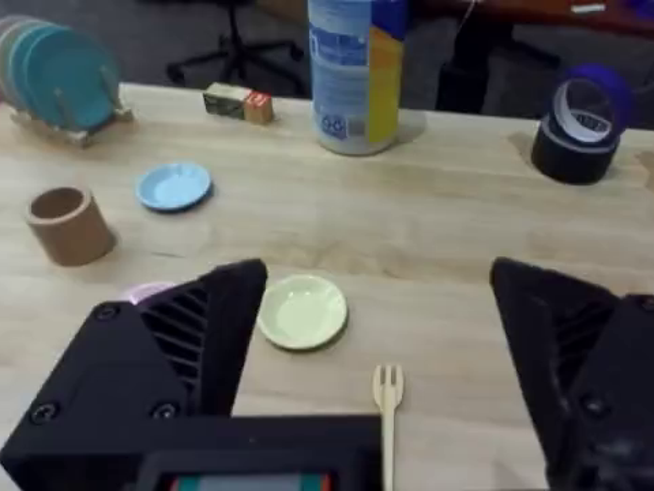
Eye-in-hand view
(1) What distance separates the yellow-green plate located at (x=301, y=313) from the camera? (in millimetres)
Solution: Close to 454 mm.
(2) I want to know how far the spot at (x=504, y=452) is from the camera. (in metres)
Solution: The camera is 0.366 m from the spot at (x=504, y=452).
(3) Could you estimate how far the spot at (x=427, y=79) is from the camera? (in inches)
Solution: It's roughly 98.1 in from the lens.
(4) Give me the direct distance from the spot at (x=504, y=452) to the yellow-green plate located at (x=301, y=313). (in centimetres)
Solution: Approximately 20.2 cm.
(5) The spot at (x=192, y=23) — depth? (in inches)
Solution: About 117.0 in.
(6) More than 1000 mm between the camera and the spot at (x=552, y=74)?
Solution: Yes.
